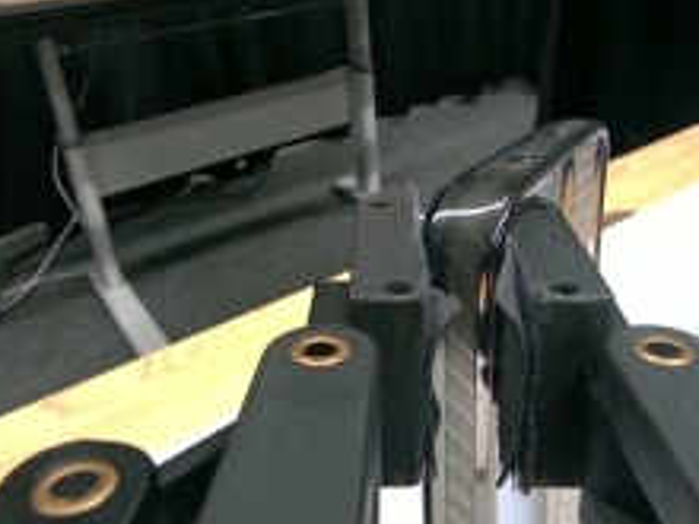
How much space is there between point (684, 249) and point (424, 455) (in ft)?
1.336

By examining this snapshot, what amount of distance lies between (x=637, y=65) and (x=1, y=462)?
4.896 feet

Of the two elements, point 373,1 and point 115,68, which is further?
point 373,1

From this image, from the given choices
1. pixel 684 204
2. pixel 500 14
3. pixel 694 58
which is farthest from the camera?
pixel 500 14

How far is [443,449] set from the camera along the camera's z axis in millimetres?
98

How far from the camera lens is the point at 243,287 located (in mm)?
1677

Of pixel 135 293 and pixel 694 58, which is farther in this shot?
pixel 135 293

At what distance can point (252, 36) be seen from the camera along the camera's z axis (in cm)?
197.5

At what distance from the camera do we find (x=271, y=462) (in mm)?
61

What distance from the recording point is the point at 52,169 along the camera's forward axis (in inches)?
74.95

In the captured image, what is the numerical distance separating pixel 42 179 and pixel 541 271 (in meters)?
2.017

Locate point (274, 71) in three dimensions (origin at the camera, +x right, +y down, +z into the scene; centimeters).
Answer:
(-21.1, -55.3, 203.8)

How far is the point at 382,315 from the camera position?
3.31 inches

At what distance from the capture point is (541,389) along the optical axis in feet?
0.275

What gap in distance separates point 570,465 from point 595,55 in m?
1.573

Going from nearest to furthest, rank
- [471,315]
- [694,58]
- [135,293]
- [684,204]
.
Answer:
[471,315] → [684,204] → [694,58] → [135,293]

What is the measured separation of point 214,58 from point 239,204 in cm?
41.5

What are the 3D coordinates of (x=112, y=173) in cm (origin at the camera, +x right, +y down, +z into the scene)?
(-54.6, -20.7, 166.0)

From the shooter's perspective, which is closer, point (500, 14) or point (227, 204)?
point (227, 204)

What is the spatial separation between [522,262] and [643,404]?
2.9 cm

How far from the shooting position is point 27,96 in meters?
1.802

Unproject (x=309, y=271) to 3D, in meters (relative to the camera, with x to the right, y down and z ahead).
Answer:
(-0.093, 0.024, 1.719)

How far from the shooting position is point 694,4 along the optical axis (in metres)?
1.344
